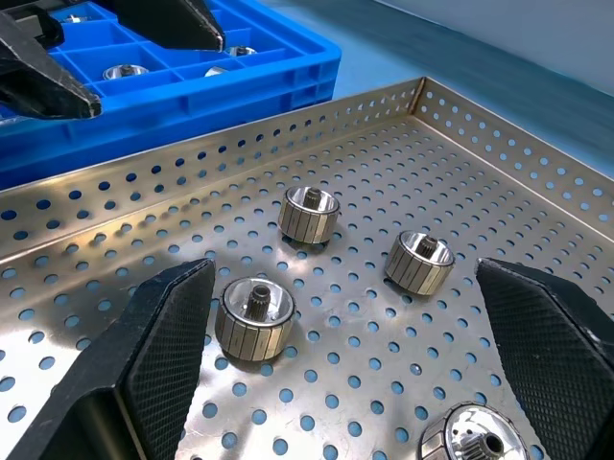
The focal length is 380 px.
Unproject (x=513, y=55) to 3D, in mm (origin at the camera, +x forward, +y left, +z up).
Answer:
(544, -306, 252)

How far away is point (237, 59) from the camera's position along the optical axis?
31.9 cm

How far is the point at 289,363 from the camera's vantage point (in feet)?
0.60

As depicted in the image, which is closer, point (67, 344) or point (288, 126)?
point (67, 344)

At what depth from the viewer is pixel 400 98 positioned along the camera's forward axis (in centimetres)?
35.6

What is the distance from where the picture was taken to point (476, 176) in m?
0.32

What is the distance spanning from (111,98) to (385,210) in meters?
0.19

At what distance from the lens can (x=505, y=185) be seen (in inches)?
12.46

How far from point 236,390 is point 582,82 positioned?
0.59m

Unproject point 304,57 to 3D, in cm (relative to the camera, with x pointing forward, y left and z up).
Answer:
(29.6, -0.2, 13.4)

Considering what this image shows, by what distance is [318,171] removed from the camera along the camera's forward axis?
291mm

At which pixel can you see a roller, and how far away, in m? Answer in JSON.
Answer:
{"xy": [477, 444], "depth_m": 0.145}

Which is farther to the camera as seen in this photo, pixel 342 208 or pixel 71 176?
pixel 342 208

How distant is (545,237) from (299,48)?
0.25 m

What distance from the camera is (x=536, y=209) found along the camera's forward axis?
30.0 cm

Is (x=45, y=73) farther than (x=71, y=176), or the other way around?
(x=71, y=176)

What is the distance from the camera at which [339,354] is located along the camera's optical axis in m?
0.19

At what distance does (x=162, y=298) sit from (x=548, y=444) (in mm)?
78
